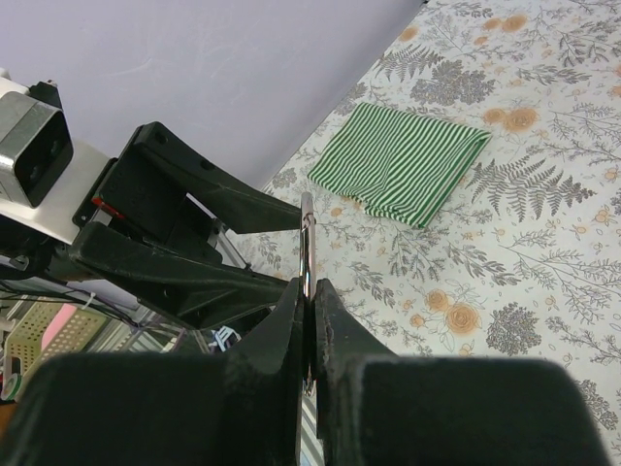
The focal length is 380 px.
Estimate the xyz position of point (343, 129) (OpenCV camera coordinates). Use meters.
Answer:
(0.057, -0.211, 0.743)

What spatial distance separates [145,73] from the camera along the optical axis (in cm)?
66.1

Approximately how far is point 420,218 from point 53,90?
0.468 metres

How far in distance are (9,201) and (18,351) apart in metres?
1.045

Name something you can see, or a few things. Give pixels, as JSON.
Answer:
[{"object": "ring", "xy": [308, 233]}]

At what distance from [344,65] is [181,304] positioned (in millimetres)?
765

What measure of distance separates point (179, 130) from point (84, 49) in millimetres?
197

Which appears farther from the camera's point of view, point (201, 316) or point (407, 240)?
point (407, 240)

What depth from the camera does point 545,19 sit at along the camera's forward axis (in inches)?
24.33

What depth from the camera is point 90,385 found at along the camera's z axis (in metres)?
0.033

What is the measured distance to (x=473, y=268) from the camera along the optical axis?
1.634 ft

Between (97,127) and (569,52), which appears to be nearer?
(569,52)

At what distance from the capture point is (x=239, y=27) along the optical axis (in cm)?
70.3

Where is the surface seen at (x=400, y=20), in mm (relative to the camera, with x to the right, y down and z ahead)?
(197, -494, 860)

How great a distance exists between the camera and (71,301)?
0.773 m

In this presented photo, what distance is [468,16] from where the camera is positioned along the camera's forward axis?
0.722 m

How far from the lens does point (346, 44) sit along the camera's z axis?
83.3cm

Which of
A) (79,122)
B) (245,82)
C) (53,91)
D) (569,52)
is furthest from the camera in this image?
(245,82)
